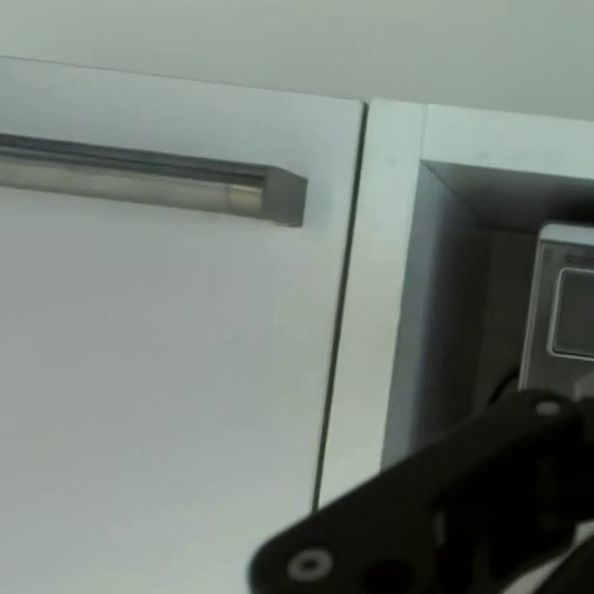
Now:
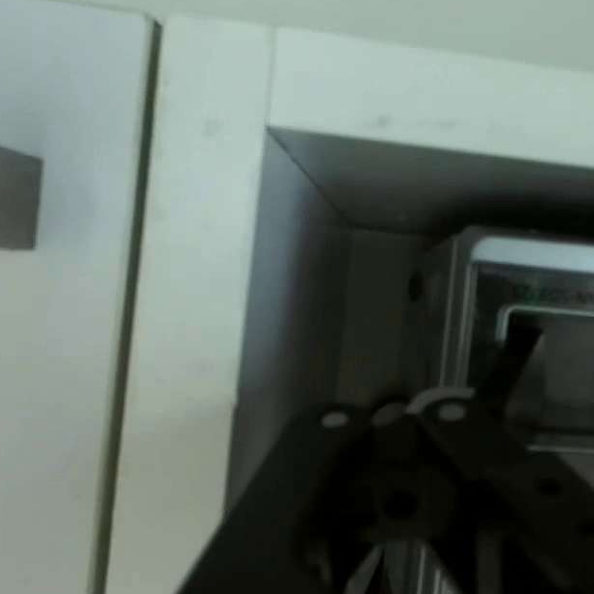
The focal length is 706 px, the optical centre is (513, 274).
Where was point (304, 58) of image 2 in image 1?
[441, 121]
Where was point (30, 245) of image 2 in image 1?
[299, 224]
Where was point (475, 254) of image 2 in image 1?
[541, 235]
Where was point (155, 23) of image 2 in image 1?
[365, 104]
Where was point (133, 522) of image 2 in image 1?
[345, 375]
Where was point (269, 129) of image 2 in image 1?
[422, 161]
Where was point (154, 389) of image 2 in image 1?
[358, 304]
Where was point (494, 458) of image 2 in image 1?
on the gripper
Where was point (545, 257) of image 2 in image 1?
[585, 238]
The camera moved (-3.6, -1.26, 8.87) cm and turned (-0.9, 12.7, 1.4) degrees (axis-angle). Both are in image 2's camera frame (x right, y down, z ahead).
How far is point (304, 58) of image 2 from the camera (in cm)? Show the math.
In image 1: (441, 121)
Lens distortion: small
With the camera's turn undone = (441, 121) rotated by (0.9, -12.7, -1.4) degrees = (272, 105)
Disparity in y = 105 - 58 = 47 px
Pixels from centre = 105 - 274 = -169 px
Depth = (focal length * move down - pixels from centre * move ahead) / disparity = (706 * (-1.26) - (-169) * 8.87) / 47 = (-889.56 - (-1499.03)) / 47 = 609.47 / 47 = 13.0 cm
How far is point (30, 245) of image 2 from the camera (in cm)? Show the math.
In image 1: (299, 224)
Lens distortion: small
With the camera's turn undone = (299, 224) rotated by (0.9, -12.7, -1.4) degrees = (111, 215)
Disparity in x = 111 - 30 = 81 px
Pixels from centre = 111 - 513 = -402 px
Depth = (focal length * move right - pixels from centre * move ahead) / disparity = (706 * (-3.6) - (-402) * 8.87) / 81 = (-2541.6 - (-3565.74)) / 81 = 1024.14 / 81 = 12.6 cm
